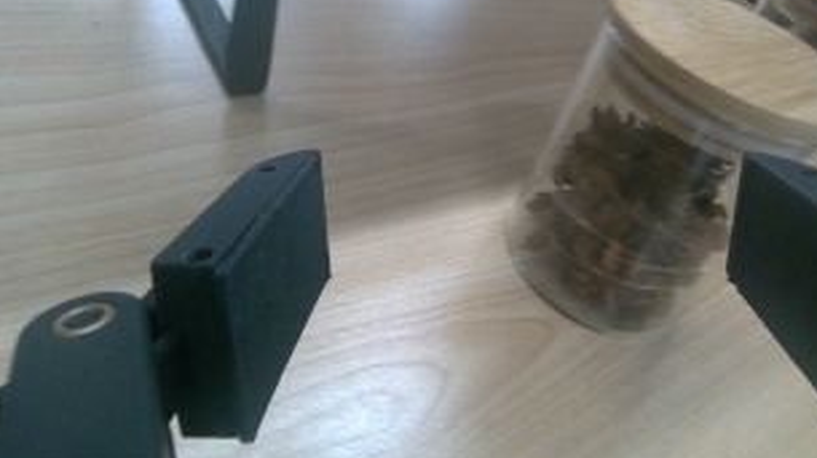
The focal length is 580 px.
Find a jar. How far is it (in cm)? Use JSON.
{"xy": [703, 89], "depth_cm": 12.5}
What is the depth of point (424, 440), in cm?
13.4
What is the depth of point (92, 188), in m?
0.156
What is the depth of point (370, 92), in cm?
22.9
